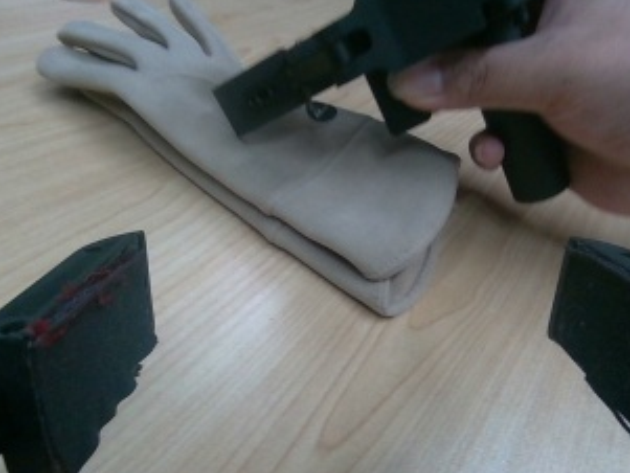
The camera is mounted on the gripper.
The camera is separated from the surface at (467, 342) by 7 inches.
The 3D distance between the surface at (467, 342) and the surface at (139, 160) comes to 7 inches.
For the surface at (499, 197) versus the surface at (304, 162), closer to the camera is the surface at (304, 162).
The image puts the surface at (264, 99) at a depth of 7 inches.
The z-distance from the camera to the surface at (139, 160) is 9 inches.
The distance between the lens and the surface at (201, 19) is 10 inches.
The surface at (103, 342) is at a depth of 3 inches.
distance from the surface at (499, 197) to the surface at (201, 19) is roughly 7 inches
